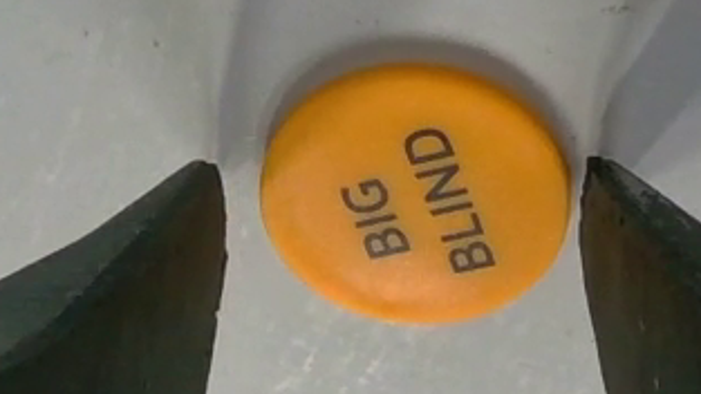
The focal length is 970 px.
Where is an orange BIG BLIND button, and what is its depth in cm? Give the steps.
Pixel: (415, 191)
Edge pixels: (260, 192), (569, 192)
Span in pixels = 569 - 260 = 309 px
Physical span ≈ 4.7 cm
Distance from the camera = focal length · physical span / span in pixels = 970 · 4.7 / 309 = 14.8 cm
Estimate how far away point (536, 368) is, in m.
0.171
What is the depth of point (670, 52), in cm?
13.8
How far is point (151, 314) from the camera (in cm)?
10.2
